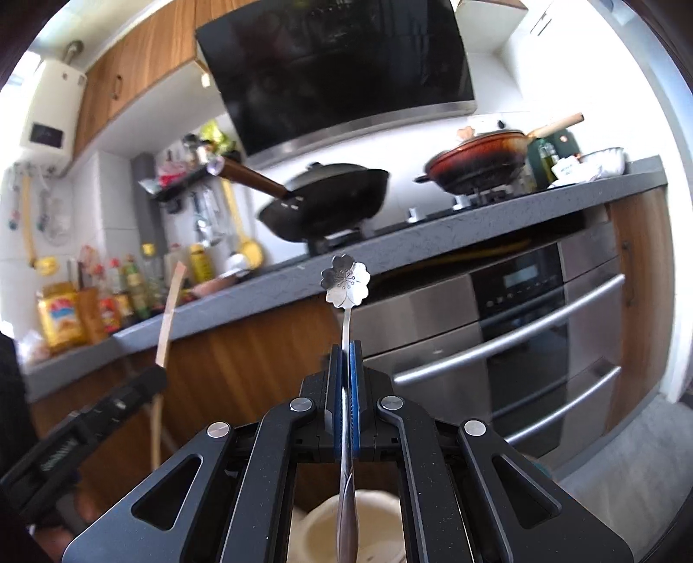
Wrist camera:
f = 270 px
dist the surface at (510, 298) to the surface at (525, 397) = 21.0 centimetres
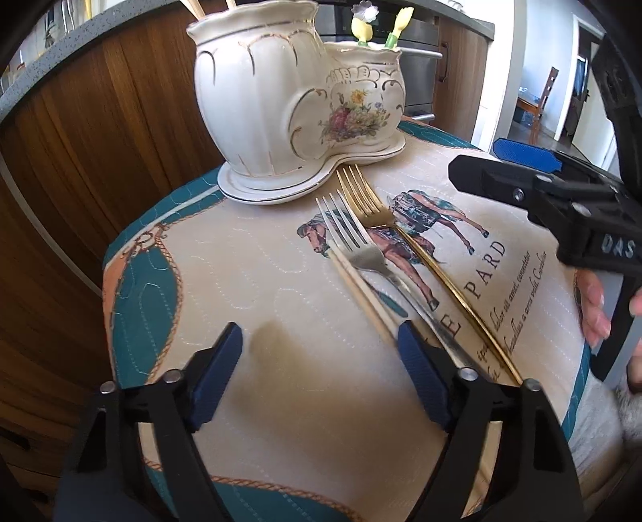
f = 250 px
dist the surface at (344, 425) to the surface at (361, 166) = 21.1 centimetres
